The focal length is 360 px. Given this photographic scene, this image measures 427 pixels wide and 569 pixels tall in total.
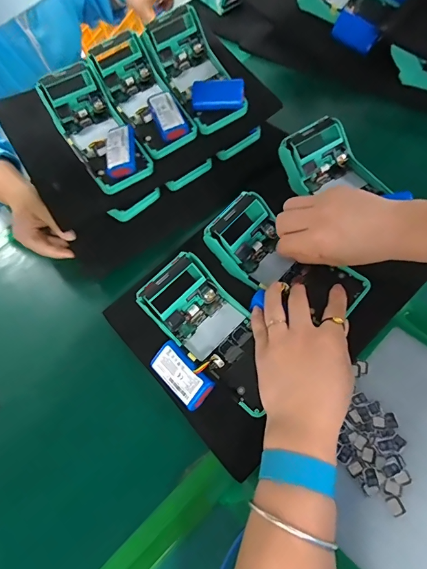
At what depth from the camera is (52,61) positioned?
78.4 centimetres

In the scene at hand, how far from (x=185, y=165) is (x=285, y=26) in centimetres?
32.7

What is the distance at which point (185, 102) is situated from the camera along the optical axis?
51.3 cm

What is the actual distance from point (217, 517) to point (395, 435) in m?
0.181

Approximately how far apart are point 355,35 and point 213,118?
10.47 inches

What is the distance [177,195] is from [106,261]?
0.450ft

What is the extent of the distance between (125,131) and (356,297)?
0.344m

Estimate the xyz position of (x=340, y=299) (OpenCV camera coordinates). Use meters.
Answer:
(0.125, 0.014, 0.355)

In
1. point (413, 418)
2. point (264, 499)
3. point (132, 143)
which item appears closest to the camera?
point (264, 499)

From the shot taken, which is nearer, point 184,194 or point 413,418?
point 413,418

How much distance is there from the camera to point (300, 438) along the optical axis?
267mm

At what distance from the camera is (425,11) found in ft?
1.512

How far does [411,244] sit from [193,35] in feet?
1.366

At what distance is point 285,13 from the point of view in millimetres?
603

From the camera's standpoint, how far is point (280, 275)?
0.401 metres

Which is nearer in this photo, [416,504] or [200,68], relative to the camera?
[416,504]

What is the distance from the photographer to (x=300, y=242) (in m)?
0.351

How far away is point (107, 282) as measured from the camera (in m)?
0.501

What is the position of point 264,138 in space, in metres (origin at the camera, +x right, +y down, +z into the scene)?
(0.076, -0.216, 0.541)

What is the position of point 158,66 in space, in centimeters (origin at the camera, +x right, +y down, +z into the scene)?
(-7.8, -30.7, 51.3)

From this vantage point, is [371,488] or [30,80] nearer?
[371,488]

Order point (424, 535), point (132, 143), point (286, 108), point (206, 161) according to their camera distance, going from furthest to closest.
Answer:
point (286, 108)
point (206, 161)
point (132, 143)
point (424, 535)

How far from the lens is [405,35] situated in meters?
0.467
